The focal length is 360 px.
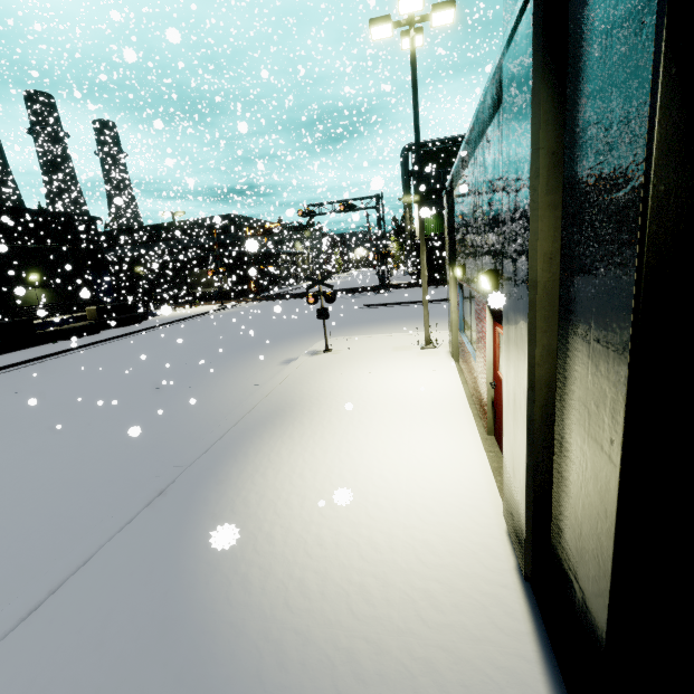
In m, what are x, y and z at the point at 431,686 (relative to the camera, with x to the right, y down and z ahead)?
(0.64, 2.58, 2.72)

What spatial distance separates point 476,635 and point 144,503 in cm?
469

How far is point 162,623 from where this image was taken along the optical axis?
346 cm

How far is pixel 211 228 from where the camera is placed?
48.3 m

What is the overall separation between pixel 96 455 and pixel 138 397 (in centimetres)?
391

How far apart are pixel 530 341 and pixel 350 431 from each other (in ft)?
15.0

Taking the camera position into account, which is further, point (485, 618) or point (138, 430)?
point (138, 430)

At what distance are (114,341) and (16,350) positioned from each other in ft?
16.5

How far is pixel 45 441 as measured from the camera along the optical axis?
8653 mm

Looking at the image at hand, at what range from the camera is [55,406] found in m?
11.3

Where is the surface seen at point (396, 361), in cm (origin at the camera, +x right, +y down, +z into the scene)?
(156, 46, 1136)

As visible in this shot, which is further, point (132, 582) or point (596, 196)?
point (132, 582)

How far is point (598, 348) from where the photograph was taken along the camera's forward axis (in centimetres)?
221

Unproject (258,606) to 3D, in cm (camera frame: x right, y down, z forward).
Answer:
(-87, 255, 354)

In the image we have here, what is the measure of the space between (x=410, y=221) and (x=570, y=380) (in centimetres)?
4270

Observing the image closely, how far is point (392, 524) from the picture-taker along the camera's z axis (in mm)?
4420

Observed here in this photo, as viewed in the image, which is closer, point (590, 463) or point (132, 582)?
point (590, 463)

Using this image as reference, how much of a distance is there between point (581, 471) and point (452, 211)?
896 cm

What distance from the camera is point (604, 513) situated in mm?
2254

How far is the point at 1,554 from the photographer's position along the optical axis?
5.02 meters

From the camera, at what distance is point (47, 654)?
3285 millimetres

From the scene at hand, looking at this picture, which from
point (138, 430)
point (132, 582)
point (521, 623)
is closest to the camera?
point (521, 623)

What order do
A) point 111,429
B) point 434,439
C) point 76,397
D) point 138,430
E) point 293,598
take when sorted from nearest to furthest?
point 293,598
point 138,430
point 434,439
point 111,429
point 76,397
